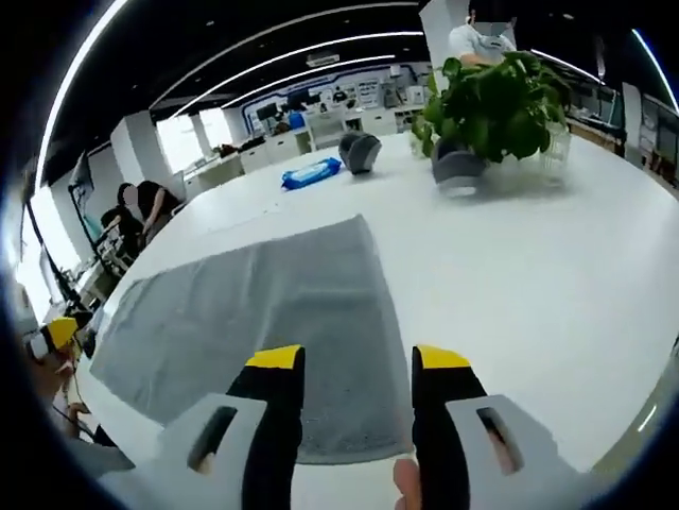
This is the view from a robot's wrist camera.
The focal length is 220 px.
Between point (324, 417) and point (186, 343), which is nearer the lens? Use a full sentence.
Of point (186, 343) and point (324, 417), the shallower in depth is point (324, 417).

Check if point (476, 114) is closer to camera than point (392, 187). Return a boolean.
true

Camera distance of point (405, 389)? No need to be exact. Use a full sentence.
The camera sees point (405, 389) at a depth of 15cm.

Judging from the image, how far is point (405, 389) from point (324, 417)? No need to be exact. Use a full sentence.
From point (405, 389) to point (324, 417) it is 7cm.

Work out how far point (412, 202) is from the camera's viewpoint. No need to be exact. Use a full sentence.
Point (412, 202) has a depth from the camera of 39cm.

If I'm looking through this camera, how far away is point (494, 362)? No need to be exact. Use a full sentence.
Looking through the camera, point (494, 362) is about 14cm away.

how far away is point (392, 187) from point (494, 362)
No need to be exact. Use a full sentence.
Taking depth into account, point (494, 362) and point (392, 187) are 39cm apart.

